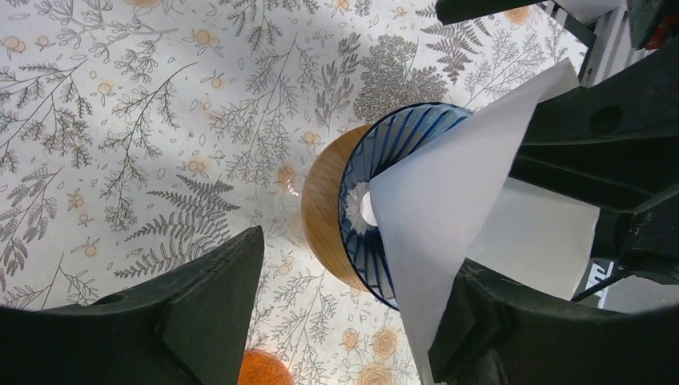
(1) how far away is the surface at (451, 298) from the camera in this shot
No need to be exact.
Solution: Approximately 97 millimetres.
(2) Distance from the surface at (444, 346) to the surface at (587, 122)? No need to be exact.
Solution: Approximately 75 millimetres.
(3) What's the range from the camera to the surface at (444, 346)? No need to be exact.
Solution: Approximately 102 millimetres.
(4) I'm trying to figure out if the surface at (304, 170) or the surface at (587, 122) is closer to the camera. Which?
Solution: The surface at (587, 122).
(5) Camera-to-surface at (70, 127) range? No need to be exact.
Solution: Approximately 279 millimetres.
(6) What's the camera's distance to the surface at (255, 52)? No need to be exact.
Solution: Approximately 325 millimetres.
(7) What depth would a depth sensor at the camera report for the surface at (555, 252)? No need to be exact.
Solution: Approximately 152 millimetres.
